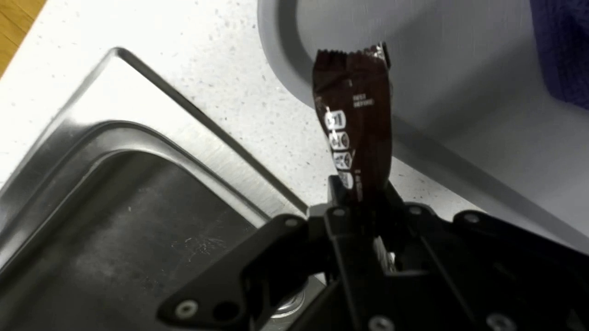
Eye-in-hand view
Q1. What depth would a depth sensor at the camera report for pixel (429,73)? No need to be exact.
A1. Approx. 8 inches

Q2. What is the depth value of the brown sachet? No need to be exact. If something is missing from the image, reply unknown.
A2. Approx. 5 inches

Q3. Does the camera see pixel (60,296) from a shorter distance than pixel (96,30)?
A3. No

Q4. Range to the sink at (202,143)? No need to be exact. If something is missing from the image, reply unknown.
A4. Approx. 10 inches

